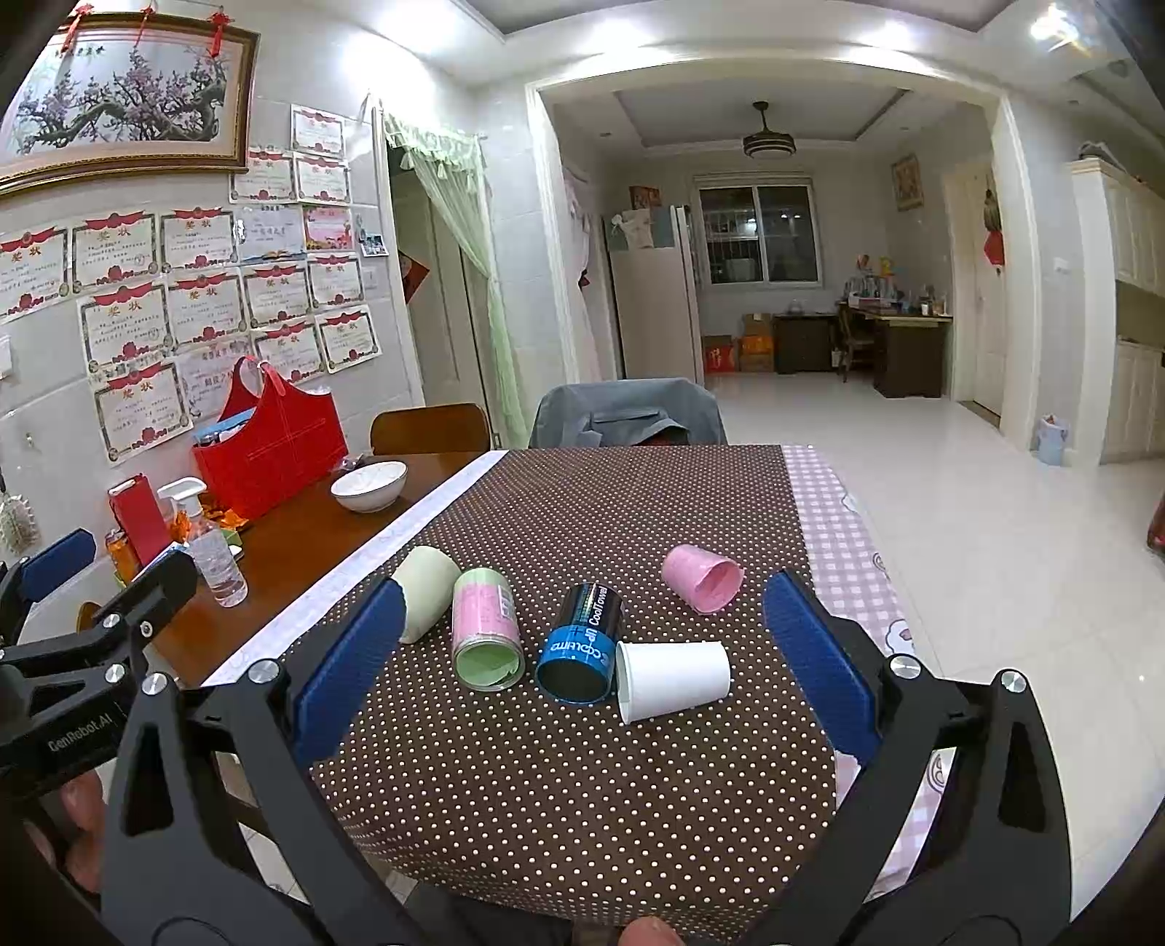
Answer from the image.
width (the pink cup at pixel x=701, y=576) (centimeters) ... 6.0
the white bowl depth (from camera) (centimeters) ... 79.5
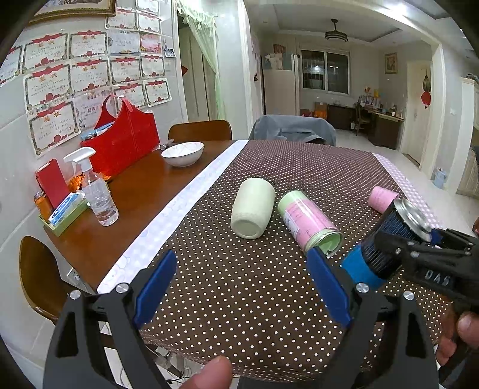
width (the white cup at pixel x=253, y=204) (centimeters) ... 7.1
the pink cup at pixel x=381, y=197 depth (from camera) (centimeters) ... 33.5
